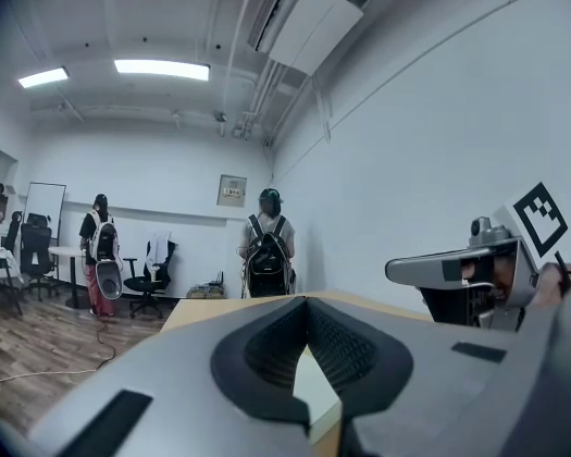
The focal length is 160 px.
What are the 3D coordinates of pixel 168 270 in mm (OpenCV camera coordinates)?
(-1968, 712, 2482)

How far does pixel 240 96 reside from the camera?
7.158ft

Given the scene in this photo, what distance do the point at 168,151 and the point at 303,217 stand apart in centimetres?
267.7

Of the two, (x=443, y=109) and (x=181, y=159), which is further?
(x=181, y=159)

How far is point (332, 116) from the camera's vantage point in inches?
54.90

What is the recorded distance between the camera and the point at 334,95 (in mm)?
1394

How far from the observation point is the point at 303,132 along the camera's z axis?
196.7cm

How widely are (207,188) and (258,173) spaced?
38.81 inches

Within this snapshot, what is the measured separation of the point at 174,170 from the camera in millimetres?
2524

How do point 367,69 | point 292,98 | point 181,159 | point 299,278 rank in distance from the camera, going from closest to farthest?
point 367,69 < point 299,278 < point 292,98 < point 181,159

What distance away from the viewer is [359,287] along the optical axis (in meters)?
1.026

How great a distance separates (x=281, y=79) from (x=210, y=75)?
1.059 m

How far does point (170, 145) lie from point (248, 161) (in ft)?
4.865

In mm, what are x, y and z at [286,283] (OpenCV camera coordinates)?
(4, 421, 1239)

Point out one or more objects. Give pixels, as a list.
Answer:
- ceiling light strips [159, 69]

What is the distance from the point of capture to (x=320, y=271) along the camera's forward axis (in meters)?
1.477

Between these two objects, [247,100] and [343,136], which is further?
[247,100]

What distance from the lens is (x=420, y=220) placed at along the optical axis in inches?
26.30
